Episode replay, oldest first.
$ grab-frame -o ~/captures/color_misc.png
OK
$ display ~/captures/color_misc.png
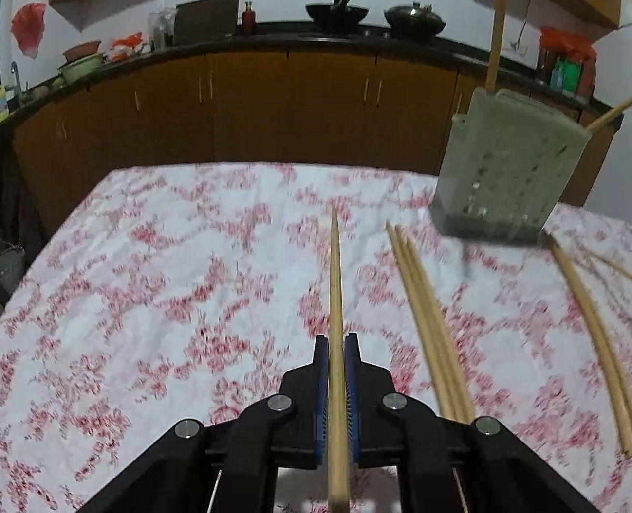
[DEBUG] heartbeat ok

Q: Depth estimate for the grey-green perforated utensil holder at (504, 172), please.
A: ~219 mm.
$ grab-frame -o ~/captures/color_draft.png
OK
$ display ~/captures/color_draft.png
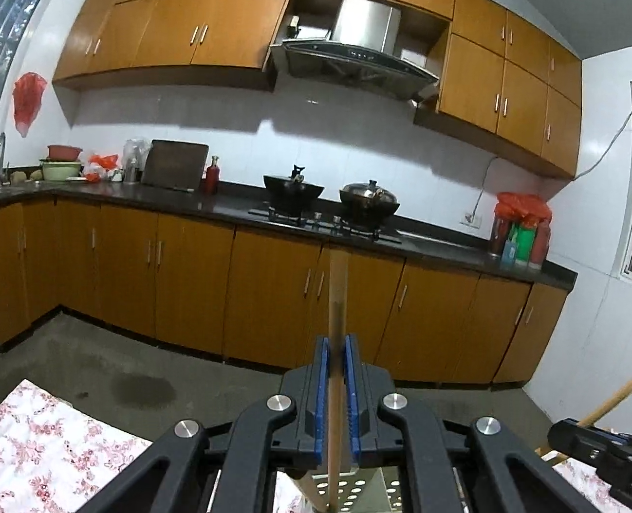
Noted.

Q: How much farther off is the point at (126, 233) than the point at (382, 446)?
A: ~1192 mm.
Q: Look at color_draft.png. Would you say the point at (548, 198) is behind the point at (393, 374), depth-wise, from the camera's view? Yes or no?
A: Yes.
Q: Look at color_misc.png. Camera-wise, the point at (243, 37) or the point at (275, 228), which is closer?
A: The point at (275, 228).
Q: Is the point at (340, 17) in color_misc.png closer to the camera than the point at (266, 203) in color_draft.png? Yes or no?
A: Yes.
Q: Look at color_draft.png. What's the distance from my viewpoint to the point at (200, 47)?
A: ~1230 mm.
